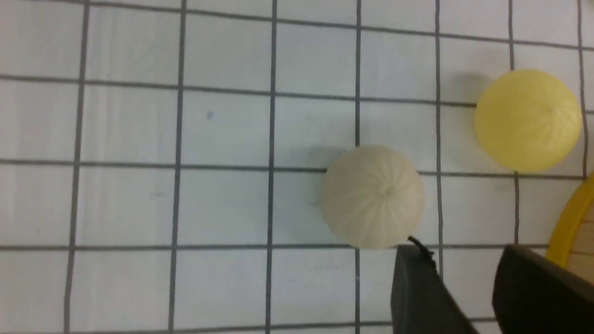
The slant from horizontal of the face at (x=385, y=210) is 23 deg.
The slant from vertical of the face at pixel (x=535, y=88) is 61 deg.
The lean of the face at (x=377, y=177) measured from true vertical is 67 deg.
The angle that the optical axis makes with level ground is 79 deg.
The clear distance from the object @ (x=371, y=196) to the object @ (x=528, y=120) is 47 millimetres.
